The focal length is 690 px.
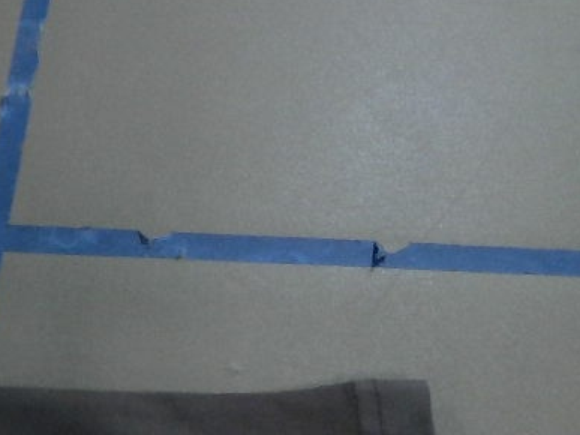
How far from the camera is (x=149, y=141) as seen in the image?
24.5 centimetres

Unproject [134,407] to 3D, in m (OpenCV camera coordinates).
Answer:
(-0.045, 0.055, 0.197)

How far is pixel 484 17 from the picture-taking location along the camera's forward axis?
0.973 feet

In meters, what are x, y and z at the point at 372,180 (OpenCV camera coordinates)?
(0.029, -0.013, 0.247)

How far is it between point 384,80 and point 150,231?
0.360 ft

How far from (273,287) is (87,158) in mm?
80

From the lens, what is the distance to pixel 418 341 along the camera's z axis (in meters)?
0.218

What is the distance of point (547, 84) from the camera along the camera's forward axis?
0.281 m

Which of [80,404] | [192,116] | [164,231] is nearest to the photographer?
[80,404]

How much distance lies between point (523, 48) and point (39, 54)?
190 mm

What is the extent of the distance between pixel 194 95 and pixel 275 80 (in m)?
0.032

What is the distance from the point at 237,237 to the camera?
0.229m

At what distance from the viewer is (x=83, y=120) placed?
247 mm

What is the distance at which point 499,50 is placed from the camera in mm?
288

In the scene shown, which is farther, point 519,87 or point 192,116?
point 519,87

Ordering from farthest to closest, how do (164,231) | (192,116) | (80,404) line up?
(192,116) > (164,231) > (80,404)

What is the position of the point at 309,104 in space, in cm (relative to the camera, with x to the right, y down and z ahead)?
(0.7, -4.2, 26.2)

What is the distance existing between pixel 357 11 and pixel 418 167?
0.078 metres

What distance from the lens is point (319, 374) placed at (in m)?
0.209

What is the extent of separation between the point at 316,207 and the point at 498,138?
0.251 ft

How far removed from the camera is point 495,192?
0.251m

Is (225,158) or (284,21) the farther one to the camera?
(284,21)
